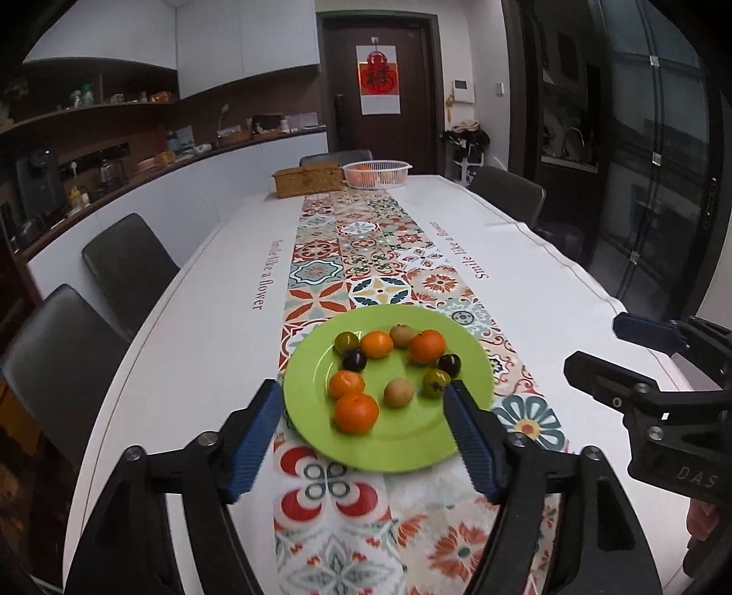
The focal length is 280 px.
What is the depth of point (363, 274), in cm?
48.0
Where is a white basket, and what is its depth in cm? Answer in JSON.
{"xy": [382, 174], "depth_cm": 95.7}
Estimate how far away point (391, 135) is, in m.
2.09
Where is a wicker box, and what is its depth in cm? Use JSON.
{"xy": [316, 178], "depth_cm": 95.1}
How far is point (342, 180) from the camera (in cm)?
102.9
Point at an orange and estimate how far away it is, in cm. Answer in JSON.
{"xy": [357, 410], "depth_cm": 23.2}
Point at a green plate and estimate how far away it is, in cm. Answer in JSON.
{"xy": [407, 439], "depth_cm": 23.3}
